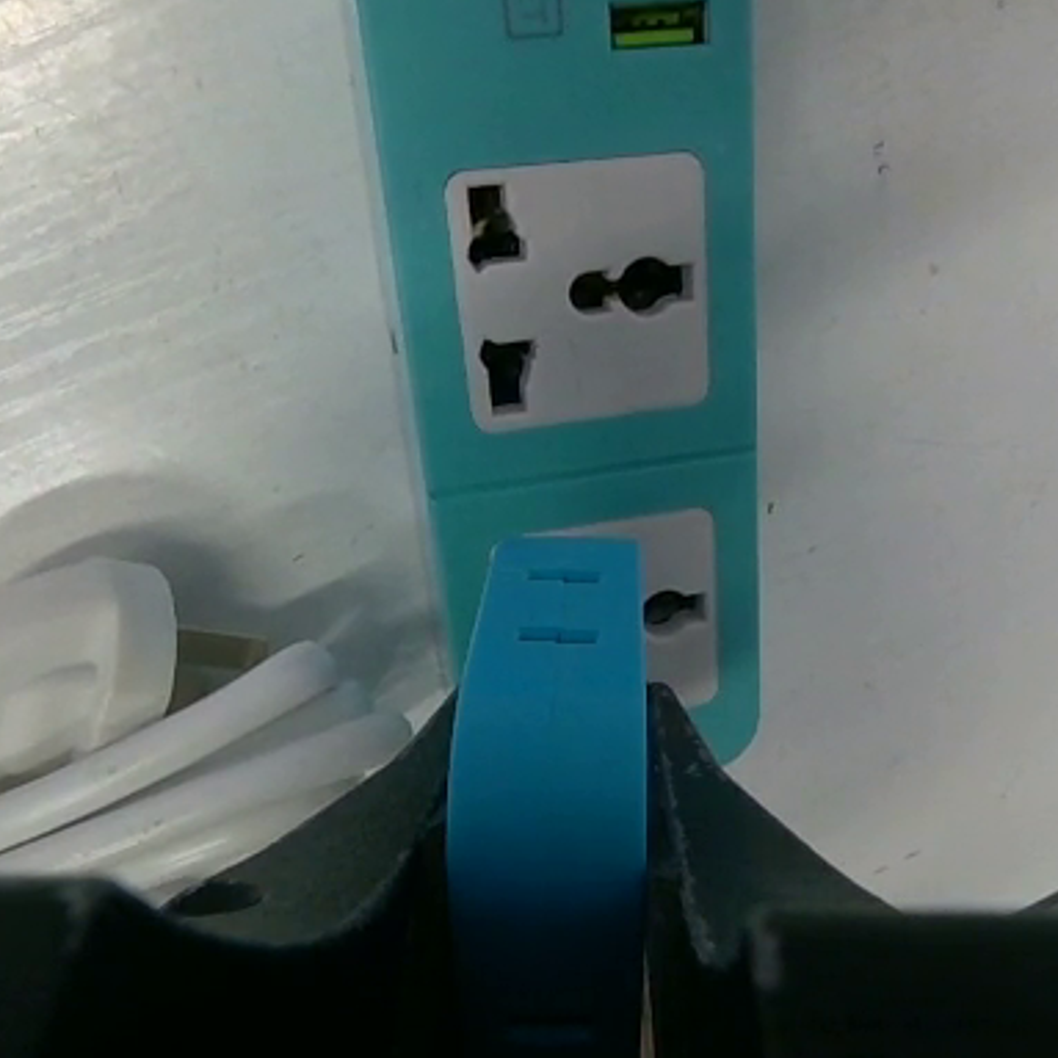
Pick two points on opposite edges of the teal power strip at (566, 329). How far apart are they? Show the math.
True span ≈ 4.9 cm
Edge pixels: (397, 332), (756, 326)
Span in the image = sqrt((756 - 397)^2 + (332 - 326)^2) = 359 px
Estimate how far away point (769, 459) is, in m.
0.19
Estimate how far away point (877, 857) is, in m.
0.24
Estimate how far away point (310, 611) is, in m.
0.18
